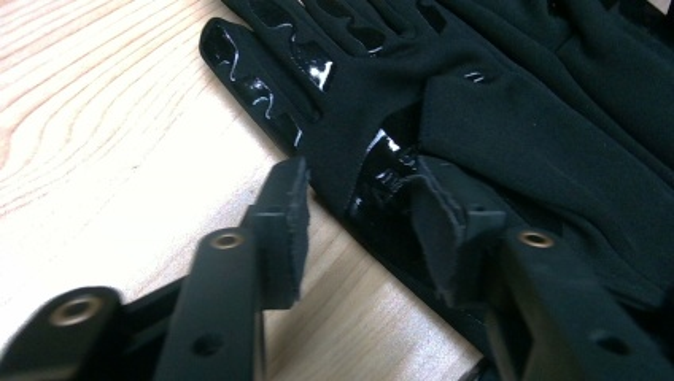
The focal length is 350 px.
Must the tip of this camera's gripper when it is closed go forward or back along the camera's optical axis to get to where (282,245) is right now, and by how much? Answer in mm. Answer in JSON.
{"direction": "back", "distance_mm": 41}

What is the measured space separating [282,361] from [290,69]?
9.7cm

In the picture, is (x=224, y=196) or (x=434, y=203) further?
(x=224, y=196)

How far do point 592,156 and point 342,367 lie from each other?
0.394 feet

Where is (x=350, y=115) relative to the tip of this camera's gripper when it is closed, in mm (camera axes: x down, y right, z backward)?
(-29, -5, -10)

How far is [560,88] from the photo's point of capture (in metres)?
0.15

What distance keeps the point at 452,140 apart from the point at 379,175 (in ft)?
0.12

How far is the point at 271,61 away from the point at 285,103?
0.071 ft

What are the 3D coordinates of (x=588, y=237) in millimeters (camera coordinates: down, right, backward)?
(16, 84, -114)

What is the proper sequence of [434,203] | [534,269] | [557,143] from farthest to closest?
[557,143] > [434,203] > [534,269]

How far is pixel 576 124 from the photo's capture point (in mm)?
137

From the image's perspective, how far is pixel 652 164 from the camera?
0.14 metres

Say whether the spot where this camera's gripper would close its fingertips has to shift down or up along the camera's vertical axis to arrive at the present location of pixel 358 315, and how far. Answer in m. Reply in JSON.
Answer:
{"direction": "down", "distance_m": 0.035}

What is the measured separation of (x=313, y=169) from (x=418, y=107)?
51mm

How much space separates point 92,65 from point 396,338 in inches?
5.35

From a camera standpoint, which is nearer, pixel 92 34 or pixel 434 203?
pixel 434 203

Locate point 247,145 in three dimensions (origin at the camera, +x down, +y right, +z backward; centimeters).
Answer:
(-1.5, -3.0, -11.7)

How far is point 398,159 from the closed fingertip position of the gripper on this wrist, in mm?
16

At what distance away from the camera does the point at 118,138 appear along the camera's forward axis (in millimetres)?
111

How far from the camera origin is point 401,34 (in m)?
0.15

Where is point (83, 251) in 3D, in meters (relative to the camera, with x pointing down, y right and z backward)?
(0.017, -0.072, -0.097)

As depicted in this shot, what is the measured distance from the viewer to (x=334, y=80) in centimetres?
12.7

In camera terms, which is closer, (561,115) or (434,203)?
(434,203)

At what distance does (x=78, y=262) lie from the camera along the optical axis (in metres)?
0.10

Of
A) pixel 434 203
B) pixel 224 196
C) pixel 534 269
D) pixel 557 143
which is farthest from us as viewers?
pixel 557 143

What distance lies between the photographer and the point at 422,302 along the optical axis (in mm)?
106

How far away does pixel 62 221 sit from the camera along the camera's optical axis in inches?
3.90
